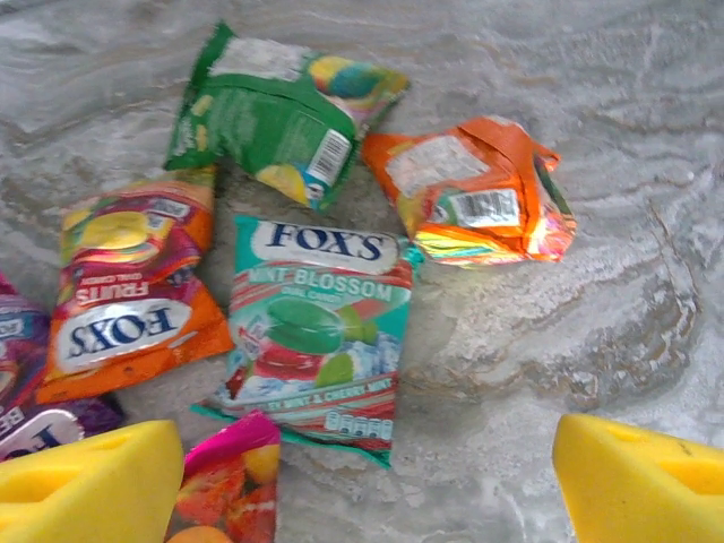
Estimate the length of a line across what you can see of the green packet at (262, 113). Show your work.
Physical size ≈ 13.3 cm
Endpoints: (185, 92), (361, 142)
Size in the image = sqrt((361 - 185)^2 + (142 - 92)^2) = 183 px
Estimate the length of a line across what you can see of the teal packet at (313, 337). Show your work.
Physical size ≈ 13.5 cm
Endpoints: (289, 441), (339, 229)
Size in the image = sqrt((339 - 289)^2 + (441 - 229)^2) = 218 px
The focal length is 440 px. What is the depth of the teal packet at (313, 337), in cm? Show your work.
Distance from the camera = focal length * physical size / size in the image = 440 * 13.5 / 218 = 27.2 cm
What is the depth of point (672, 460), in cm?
7.0
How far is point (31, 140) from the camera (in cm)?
37.9
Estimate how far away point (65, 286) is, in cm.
31.1
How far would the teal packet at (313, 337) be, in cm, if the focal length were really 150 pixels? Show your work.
Distance from the camera = focal length * physical size / size in the image = 150 * 13.5 / 218 = 9.3 cm
